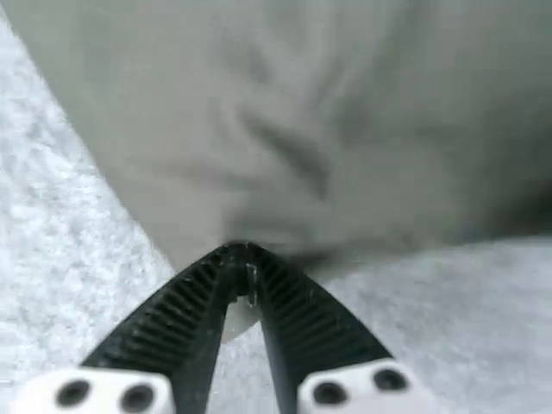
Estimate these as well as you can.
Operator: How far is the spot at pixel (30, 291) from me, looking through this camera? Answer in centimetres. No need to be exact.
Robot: 19 cm
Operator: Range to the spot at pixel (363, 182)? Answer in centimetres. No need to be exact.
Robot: 15 cm
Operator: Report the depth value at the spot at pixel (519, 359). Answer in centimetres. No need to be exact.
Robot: 19 cm
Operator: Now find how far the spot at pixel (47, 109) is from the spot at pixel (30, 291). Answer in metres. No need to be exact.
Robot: 0.10 m
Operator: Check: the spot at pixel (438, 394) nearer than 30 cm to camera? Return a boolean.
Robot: true
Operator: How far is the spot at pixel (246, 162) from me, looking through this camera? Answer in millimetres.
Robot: 138 mm
